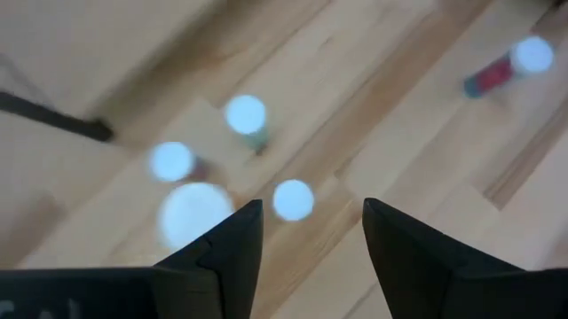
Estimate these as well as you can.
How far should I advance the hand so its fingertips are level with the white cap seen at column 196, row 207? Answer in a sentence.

It's 0.057 m.

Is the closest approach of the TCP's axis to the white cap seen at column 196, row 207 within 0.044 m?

No.

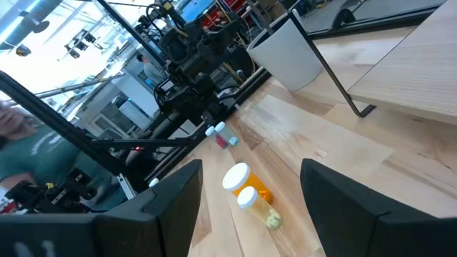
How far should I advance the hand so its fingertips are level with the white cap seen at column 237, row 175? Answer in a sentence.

It's 0.173 m.

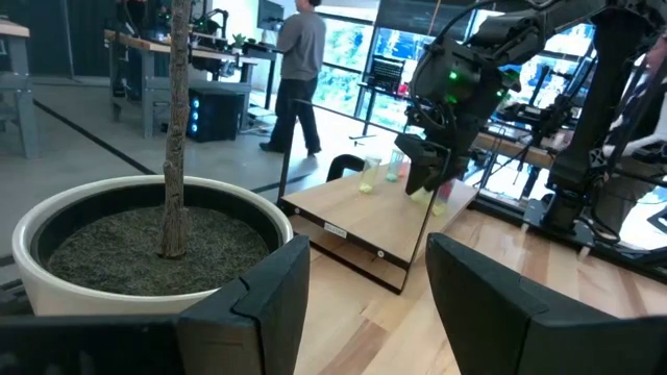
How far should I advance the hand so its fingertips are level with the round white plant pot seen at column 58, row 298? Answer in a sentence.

It's 0.011 m.

